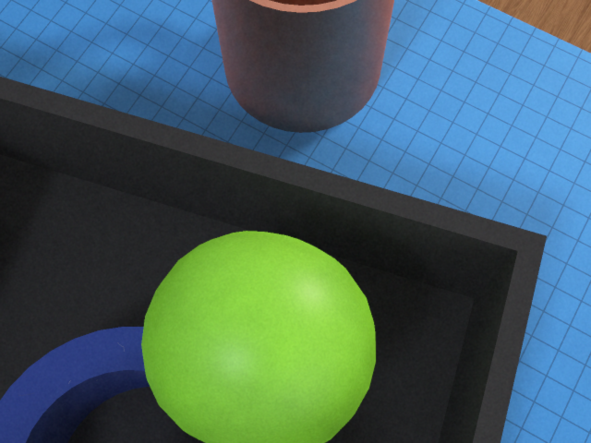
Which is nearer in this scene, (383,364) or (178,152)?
(178,152)

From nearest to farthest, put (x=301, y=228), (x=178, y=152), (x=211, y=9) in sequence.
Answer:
(x=178, y=152)
(x=301, y=228)
(x=211, y=9)

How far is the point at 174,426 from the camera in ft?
1.053

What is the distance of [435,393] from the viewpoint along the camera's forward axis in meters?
0.325

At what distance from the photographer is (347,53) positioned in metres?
0.310

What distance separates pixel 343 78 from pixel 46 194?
0.147 meters

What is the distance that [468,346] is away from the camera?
0.314 meters

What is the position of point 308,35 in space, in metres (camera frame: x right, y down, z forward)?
(0.005, -0.070, 0.290)

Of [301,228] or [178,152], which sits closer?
[178,152]

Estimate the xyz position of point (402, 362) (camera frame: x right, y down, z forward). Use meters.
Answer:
(0.046, 0.061, 0.329)

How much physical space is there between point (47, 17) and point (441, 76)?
0.202 m

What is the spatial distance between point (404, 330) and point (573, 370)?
7.5 centimetres

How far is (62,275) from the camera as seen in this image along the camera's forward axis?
1.125 feet

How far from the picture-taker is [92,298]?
1.113 ft

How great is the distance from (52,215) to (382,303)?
156 mm

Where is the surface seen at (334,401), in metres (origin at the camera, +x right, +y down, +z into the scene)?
(0.011, 0.052, 0.221)

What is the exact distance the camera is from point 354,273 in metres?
0.342

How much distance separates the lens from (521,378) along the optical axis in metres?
0.329

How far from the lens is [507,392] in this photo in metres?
0.254

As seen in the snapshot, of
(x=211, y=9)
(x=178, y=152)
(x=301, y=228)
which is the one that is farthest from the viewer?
(x=211, y=9)

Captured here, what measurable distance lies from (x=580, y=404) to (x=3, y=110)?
268 millimetres

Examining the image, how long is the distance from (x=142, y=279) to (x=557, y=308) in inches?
7.28

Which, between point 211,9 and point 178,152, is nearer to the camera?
point 178,152
